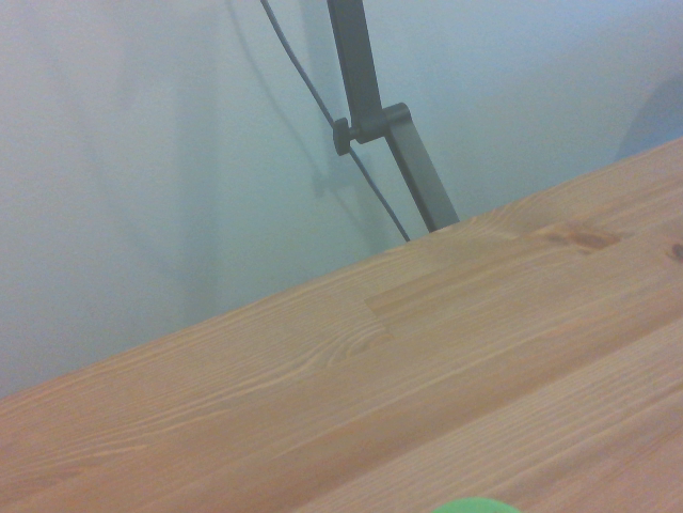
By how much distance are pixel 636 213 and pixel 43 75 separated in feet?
1.76

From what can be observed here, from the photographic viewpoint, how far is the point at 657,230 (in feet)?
1.64

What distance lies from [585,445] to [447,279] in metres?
0.16

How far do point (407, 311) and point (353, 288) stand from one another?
0.05 meters

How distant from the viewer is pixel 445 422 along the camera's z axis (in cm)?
37.9

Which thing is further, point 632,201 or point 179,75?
point 179,75

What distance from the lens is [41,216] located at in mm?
675

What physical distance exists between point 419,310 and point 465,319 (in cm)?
3.2

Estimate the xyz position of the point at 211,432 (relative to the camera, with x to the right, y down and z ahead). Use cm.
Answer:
(-7.5, 10.0, 38.6)

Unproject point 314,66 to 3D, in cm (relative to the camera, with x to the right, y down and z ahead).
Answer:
(-2.7, -22.1, 72.6)

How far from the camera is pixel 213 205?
0.76 m

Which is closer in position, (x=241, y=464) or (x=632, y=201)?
(x=241, y=464)

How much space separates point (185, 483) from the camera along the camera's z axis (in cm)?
36.1

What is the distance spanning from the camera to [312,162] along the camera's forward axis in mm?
794

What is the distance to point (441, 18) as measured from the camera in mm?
764

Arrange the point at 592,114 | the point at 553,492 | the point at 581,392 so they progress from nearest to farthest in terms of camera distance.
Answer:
the point at 553,492 < the point at 581,392 < the point at 592,114

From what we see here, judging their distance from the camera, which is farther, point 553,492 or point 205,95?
point 205,95

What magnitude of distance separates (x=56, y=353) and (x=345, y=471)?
1.737ft

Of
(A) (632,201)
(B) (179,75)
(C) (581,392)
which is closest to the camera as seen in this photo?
(C) (581,392)

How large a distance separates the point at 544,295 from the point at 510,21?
48.9cm

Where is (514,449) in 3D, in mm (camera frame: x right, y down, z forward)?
(98, 103, 362)

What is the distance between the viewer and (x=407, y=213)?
0.90 metres

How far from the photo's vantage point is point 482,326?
1.428 feet
